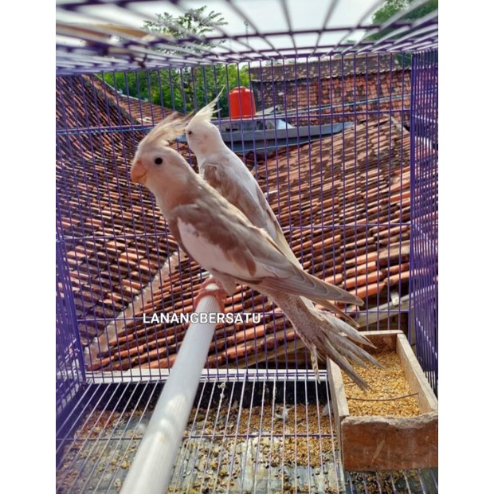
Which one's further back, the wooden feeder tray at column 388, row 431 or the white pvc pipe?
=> wooden feeder tray
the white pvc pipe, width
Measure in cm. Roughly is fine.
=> 2
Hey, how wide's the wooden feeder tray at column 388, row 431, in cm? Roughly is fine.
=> 9
